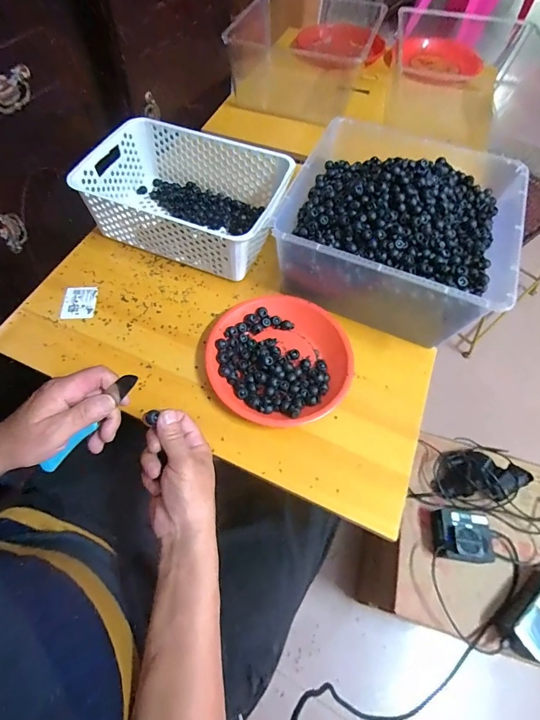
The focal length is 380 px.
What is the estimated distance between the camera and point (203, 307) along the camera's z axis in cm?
57.5

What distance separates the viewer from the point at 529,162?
1.784 m

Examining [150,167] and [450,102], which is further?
[450,102]

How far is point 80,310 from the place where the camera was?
1.837 feet

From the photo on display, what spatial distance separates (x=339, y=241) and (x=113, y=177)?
40.6 cm

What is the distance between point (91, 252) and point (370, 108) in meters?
0.789

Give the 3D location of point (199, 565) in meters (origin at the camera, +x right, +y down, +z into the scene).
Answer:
(-0.066, 0.184, 0.360)

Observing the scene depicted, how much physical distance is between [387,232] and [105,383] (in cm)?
40.3

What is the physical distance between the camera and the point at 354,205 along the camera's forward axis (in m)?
0.525

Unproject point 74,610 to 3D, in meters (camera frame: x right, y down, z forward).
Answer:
(-0.173, 0.218, 0.344)

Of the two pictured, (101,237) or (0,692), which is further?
(101,237)

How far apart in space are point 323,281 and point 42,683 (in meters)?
0.484

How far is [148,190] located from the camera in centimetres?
70.2

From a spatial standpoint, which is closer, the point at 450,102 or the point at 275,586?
the point at 275,586

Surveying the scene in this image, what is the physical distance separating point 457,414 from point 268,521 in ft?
2.185

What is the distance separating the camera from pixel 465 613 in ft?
2.125

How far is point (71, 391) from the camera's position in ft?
1.182

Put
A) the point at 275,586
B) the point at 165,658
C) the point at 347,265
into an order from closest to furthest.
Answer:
the point at 165,658
the point at 347,265
the point at 275,586

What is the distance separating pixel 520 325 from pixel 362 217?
89.2cm

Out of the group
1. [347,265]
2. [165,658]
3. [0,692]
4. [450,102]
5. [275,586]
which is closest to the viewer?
[0,692]

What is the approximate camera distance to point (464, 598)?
2.142 feet

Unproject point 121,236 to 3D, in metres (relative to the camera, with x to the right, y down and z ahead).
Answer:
(-0.250, -0.208, 0.605)

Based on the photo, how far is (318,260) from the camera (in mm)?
499
